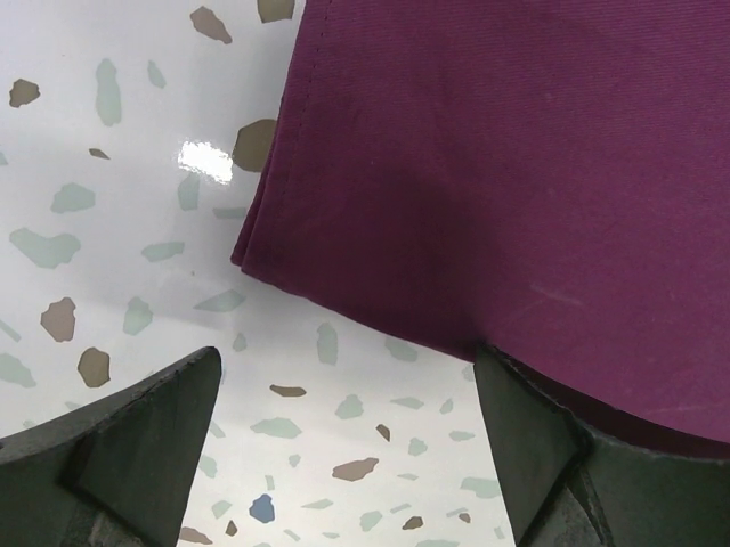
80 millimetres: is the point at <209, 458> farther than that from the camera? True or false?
true
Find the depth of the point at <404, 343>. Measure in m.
Roughly 0.166 metres.
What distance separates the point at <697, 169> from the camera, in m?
Looks like 0.133 metres.
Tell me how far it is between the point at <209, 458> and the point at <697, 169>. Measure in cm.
The distance is about 21.4 centimetres.
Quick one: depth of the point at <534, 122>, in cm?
The camera is 12.6 centimetres from the point at <534, 122>.
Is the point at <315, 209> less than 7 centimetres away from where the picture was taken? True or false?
false
